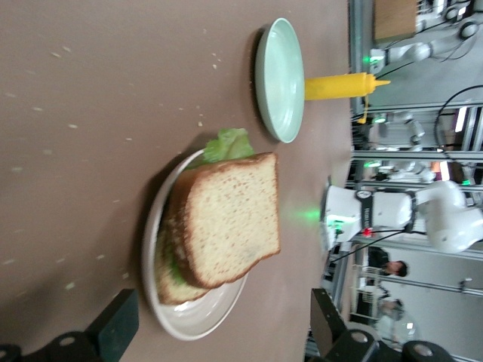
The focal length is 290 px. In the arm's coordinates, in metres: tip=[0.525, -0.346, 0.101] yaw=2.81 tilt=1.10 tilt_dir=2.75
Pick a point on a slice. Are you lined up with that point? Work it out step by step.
Slice: at (223, 203)
Where the gripper would land if it went straight down: (92, 261)
Gap right in the picture ≈ 0.092 m
Gap up in the picture ≈ 0.030 m
Picture right, in the arm's axes = (cos(yaw), sin(yaw)) = (cos(2.81), sin(2.81)) = (-0.946, 0.326)
Picture up, in the arm's axes = (-sin(yaw), cos(yaw)) = (-0.326, -0.946)
Move = gap right × picture right + gap up × picture up = 0.092 × (-0.946, 0.326) + 0.030 × (-0.326, -0.946) = (-0.097, 0.002) m
Goal = tip + move = (0.525, -0.346) + (-0.097, 0.002) = (0.428, -0.344) m
Distance to move = √((-0.097)² + 0.002²) = 0.097 m
Lined up (within 0.02 m)? 0.097 ≥ 0.02, so no
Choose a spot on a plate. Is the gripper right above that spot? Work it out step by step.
Plate: at (190, 320)
Where the gripper would land if it went straight down: (92, 261)
Gap right in the picture ≈ 0.093 m
Gap up in the picture ≈ -0.100 m
Picture right, in the arm's axes = (cos(yaw), sin(yaw)) = (cos(2.81), sin(2.81)) = (-0.946, 0.326)
Picture up, in the arm's axes = (-sin(yaw), cos(yaw)) = (-0.326, -0.946)
Move = gap right × picture right + gap up × picture up = 0.093 × (-0.946, 0.326) + (-0.100) × (-0.326, -0.946) = (-0.055, 0.125) m
Goal = tip + move = (0.525, -0.346) + (-0.055, 0.125) = (0.470, -0.221) m
Distance to move = √((-0.055)² + 0.125²) = 0.137 m
Lined up (within 0.02 m)? 0.137 ≥ 0.02, so no
